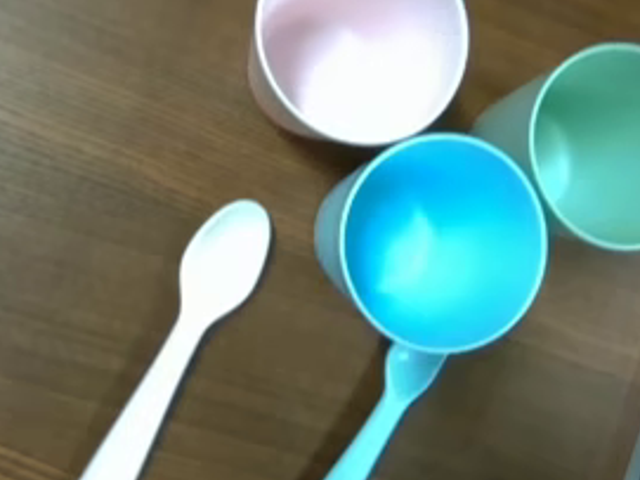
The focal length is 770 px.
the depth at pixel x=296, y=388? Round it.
0.35 m
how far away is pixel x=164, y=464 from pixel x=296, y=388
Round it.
0.07 m
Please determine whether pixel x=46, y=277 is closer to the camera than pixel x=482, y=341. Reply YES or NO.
NO
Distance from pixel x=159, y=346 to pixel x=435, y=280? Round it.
0.12 m
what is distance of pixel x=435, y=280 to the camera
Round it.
0.33 m
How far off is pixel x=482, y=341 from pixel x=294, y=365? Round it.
0.10 m
